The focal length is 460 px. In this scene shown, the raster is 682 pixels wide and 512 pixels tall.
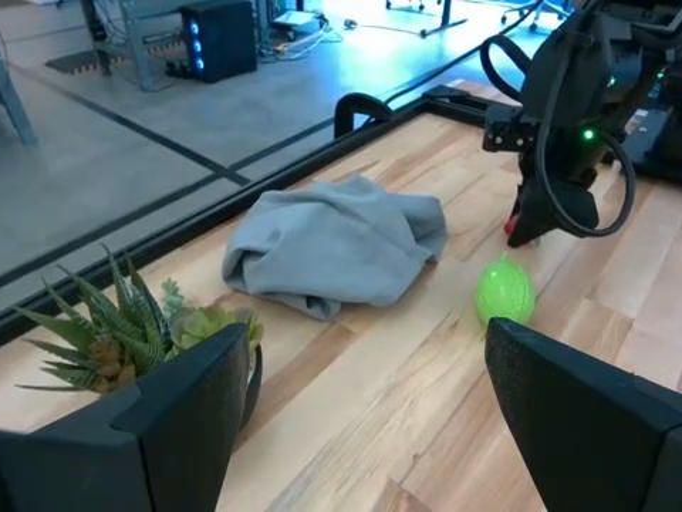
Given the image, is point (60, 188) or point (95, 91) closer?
point (60, 188)

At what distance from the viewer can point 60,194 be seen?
2.217 m

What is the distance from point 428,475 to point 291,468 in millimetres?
92

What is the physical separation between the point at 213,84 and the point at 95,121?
912 millimetres

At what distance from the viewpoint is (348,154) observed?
2.218 ft

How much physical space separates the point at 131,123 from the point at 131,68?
1020 millimetres

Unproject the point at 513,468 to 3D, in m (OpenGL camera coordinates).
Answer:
(0.117, -0.144, -0.314)

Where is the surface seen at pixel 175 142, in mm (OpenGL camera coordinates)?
(-971, 661, -2659)

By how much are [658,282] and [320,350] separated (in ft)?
1.134

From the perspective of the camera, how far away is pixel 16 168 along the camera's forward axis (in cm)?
241.6

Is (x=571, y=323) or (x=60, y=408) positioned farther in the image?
(x=571, y=323)

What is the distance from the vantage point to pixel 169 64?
3.489 metres

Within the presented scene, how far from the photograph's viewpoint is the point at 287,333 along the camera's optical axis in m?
0.405

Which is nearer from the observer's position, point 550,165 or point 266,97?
point 550,165

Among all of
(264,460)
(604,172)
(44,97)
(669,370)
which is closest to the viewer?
(264,460)

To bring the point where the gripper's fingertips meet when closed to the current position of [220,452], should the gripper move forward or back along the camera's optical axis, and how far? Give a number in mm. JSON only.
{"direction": "back", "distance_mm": 25}

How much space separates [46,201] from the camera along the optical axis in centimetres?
217.0

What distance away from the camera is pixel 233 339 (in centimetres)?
9.3

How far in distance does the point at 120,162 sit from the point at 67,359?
2.501 meters

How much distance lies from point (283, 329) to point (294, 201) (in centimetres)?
14.4

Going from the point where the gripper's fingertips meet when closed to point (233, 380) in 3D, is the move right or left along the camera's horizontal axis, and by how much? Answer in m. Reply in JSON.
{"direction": "left", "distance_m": 0.027}

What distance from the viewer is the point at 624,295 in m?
0.452

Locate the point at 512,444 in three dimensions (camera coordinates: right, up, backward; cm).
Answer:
(12.1, -13.3, -32.8)

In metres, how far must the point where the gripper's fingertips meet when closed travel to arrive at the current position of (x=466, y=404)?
0.274

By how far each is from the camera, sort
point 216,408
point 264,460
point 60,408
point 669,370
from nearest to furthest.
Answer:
point 216,408, point 264,460, point 60,408, point 669,370

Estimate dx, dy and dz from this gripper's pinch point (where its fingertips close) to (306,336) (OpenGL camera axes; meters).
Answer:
(-0.037, -0.050, -0.293)

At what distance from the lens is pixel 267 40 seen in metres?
3.814
